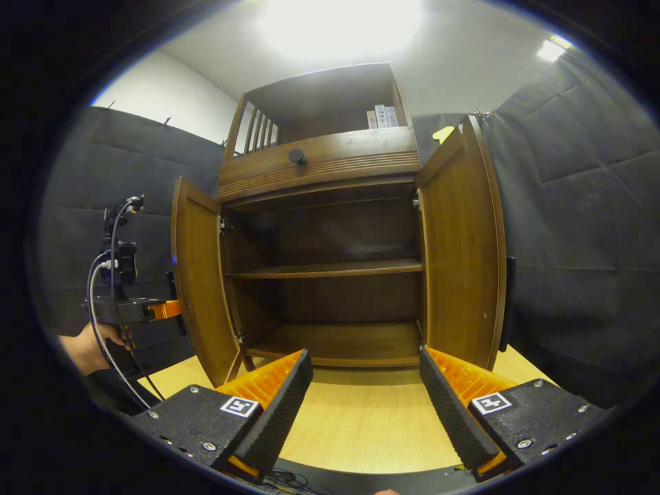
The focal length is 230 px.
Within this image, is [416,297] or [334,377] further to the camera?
[416,297]

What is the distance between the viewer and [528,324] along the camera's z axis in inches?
21.68

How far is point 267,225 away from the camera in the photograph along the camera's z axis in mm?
789

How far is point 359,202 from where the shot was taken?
778mm

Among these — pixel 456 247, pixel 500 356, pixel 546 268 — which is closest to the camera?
pixel 456 247

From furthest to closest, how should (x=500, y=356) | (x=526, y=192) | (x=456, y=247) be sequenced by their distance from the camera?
(x=526, y=192) → (x=500, y=356) → (x=456, y=247)

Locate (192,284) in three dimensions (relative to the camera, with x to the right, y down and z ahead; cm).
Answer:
(-28.5, 8.2, 38.0)

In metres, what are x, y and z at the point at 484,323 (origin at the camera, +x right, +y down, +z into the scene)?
(0.165, 0.095, 0.183)

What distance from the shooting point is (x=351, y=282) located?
2.752 ft

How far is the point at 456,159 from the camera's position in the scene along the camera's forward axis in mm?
225

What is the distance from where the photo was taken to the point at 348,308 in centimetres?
84.3

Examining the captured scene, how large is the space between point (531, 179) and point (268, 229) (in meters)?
1.088

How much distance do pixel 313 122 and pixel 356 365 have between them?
107.5 cm

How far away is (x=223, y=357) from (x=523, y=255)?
3.609 feet

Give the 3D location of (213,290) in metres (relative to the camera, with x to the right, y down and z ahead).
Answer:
(-0.287, 0.114, 0.473)

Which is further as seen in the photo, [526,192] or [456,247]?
[526,192]

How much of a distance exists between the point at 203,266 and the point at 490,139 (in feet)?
4.615

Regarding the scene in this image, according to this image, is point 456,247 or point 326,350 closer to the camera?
point 456,247

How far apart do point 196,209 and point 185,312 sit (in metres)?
0.248

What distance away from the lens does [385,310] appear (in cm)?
81.1

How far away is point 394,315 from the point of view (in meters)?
0.802

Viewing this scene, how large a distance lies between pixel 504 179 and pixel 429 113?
0.703 meters

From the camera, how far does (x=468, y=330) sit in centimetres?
22.5
